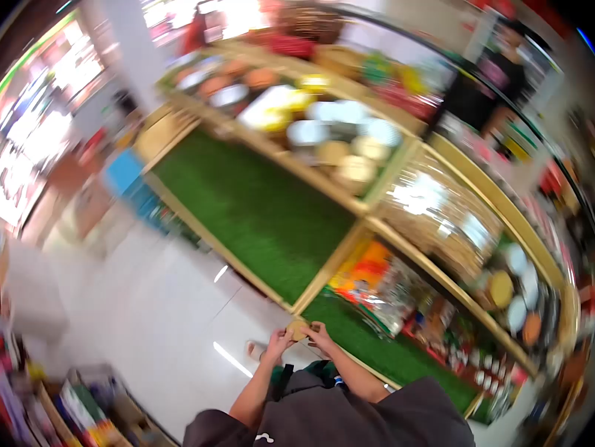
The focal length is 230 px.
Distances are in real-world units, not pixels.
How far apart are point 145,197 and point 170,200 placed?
9.85 inches

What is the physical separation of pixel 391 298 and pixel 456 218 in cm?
43.8

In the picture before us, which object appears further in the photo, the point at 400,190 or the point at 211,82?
the point at 211,82

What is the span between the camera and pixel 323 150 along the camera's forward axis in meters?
0.546

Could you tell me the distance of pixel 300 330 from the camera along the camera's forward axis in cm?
69.1

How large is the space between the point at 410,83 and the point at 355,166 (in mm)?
356

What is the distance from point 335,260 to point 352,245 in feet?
0.318

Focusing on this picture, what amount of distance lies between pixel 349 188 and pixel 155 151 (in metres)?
1.311

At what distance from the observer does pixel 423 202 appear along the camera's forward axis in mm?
525

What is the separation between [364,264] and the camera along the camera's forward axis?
2.916 feet

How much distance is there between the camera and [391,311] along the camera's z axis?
2.640 feet

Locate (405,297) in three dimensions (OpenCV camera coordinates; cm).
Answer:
(42.6, 28.4, 79.0)

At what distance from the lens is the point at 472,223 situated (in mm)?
489

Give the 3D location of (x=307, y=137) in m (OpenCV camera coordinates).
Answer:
(0.026, -0.212, 0.538)

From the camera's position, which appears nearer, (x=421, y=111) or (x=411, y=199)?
(x=411, y=199)

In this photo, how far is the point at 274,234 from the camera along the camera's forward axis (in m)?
0.997

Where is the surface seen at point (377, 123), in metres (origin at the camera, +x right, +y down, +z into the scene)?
(0.228, -0.287, 0.582)

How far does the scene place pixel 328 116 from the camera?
1.801 ft

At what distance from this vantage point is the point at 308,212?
1026mm

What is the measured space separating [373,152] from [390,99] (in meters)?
0.309
